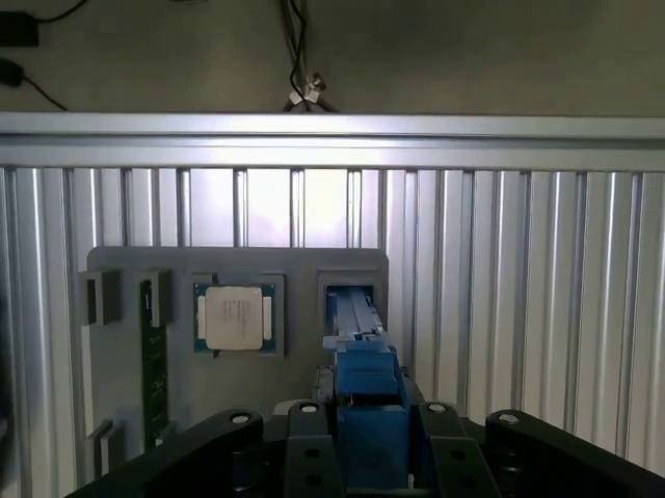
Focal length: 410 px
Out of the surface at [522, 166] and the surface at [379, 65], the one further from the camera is the surface at [379, 65].
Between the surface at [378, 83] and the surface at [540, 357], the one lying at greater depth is the surface at [378, 83].
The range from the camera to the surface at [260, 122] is 279mm.
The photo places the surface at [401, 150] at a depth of 283mm.
